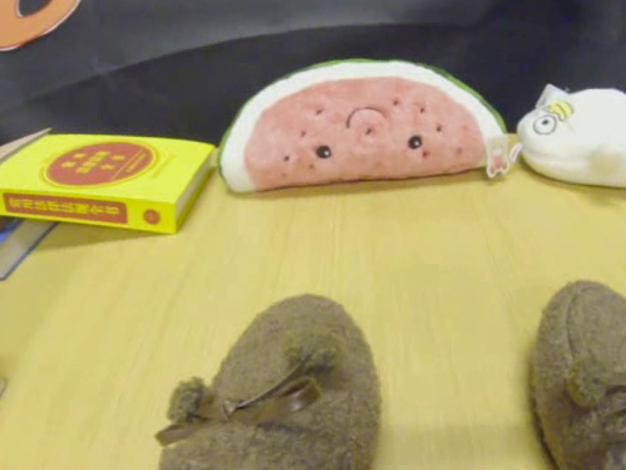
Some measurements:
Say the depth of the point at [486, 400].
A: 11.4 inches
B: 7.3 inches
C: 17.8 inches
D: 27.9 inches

B

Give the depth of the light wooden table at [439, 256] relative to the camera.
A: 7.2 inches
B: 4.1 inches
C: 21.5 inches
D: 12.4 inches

D

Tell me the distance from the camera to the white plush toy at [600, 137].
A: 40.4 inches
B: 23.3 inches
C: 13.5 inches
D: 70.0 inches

C

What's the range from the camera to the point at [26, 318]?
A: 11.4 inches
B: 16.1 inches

A

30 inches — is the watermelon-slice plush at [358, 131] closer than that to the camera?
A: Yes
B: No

A

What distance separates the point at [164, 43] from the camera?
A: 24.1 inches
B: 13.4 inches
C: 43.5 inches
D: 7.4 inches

A

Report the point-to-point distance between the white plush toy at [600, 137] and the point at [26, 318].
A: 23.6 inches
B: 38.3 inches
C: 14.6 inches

A

